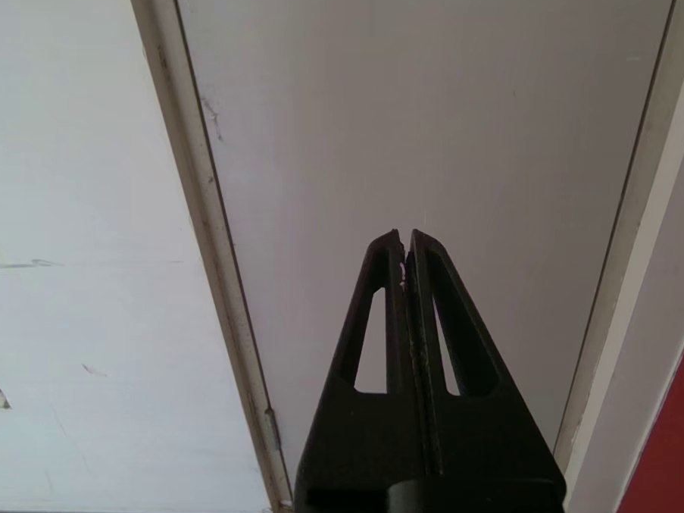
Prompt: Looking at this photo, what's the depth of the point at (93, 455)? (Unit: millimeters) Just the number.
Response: 932

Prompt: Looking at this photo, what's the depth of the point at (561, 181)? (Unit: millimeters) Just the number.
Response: 594

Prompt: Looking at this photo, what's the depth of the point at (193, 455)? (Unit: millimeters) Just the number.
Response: 908

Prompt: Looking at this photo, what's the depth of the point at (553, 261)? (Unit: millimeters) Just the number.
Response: 657

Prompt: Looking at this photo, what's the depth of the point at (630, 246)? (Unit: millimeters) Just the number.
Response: 632

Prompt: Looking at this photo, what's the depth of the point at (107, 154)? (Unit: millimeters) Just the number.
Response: 589

